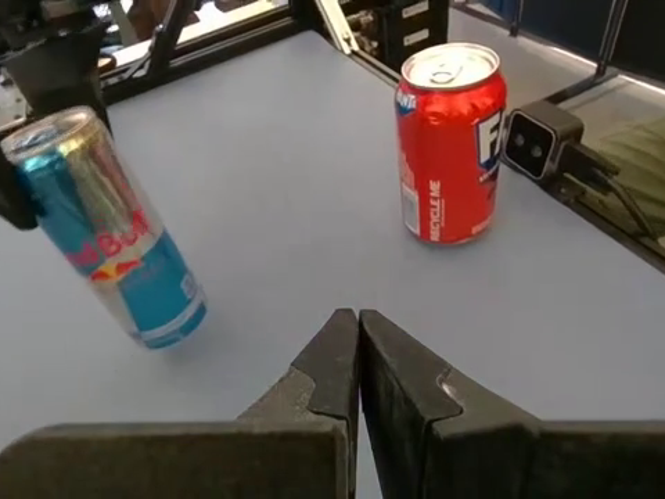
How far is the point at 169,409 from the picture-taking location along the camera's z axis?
0.886 ft

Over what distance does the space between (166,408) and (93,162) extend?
0.155 m

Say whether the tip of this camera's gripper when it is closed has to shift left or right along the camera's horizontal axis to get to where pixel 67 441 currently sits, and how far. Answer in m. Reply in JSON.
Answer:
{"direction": "left", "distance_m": 0.027}

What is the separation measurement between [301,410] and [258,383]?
0.226 m

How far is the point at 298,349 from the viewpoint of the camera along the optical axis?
287 millimetres

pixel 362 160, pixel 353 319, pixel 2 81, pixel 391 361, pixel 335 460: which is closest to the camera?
pixel 335 460

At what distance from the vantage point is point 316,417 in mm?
58

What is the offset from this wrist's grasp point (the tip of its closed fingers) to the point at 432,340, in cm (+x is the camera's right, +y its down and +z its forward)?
(5.6, 3.6, 16.7)

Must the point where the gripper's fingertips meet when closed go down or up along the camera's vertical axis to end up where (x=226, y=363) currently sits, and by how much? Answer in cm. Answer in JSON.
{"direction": "down", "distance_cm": 5.4}

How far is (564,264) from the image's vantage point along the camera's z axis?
0.989 feet

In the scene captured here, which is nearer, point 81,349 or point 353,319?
point 353,319

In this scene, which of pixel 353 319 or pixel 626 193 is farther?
pixel 626 193

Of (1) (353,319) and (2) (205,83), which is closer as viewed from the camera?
(1) (353,319)

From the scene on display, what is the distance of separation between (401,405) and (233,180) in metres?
0.383

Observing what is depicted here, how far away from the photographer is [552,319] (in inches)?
10.78

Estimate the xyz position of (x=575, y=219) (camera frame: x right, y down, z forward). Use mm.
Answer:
(174, -21, 327)

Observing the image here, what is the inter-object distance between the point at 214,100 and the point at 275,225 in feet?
0.847

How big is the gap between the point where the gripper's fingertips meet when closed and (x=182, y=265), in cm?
18.0

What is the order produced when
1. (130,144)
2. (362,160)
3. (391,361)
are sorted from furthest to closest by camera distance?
(130,144)
(362,160)
(391,361)

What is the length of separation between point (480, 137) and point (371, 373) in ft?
0.688

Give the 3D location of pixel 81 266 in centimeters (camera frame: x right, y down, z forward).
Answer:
(-12.9, 0.9, 22.4)

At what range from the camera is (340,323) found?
9.6 cm

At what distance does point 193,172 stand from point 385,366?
16.14 inches

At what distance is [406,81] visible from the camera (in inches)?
10.21

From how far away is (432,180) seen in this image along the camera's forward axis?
285 mm

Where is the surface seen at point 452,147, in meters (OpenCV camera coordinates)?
(0.069, -0.059, 0.265)

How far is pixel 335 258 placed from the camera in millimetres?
336
